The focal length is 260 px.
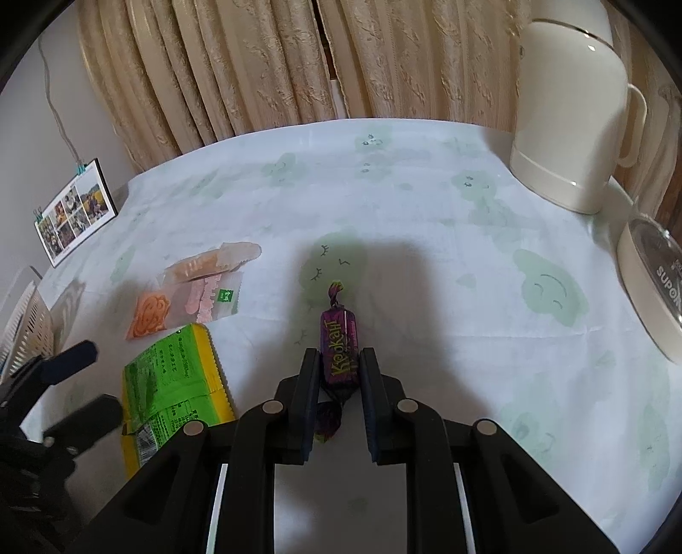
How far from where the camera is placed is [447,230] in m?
0.176

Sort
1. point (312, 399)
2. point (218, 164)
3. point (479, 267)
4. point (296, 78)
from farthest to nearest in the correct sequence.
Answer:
1. point (296, 78)
2. point (218, 164)
3. point (479, 267)
4. point (312, 399)

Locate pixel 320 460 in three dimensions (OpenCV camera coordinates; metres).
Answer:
(-0.008, 0.076, 0.099)

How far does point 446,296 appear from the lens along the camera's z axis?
14.3 cm

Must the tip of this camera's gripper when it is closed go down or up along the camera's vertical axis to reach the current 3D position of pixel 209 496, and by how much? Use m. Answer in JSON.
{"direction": "down", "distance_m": 0.021}

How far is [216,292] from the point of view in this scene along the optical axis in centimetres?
16.7

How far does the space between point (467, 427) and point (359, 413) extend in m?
0.054

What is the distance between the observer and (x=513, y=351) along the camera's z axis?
113 mm

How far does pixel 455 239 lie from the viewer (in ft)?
0.556

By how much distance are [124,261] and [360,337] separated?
30.8 cm

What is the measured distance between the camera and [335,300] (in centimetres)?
15.1

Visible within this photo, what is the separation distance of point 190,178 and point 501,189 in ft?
1.425

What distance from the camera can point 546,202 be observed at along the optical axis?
0.182 m

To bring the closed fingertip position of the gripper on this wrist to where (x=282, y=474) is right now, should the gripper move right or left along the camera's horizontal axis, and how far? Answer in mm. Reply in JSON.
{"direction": "left", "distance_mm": 27}

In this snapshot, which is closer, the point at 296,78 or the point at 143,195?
the point at 143,195

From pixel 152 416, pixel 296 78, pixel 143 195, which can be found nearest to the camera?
pixel 152 416

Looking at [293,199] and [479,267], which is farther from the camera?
[293,199]

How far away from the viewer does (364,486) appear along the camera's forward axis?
0.090m

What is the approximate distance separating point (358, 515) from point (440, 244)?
0.166 meters

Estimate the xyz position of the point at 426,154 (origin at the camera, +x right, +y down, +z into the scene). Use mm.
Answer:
(97, -153, 255)

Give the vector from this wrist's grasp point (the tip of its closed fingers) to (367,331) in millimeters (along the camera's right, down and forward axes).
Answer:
(14, -14, 9)

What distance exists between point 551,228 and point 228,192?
0.338 metres

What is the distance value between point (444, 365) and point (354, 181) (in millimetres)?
188

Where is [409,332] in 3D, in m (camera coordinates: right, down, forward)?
(0.037, 0.022, 0.133)

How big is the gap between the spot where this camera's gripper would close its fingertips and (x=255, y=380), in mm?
48

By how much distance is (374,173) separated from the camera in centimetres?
24.2
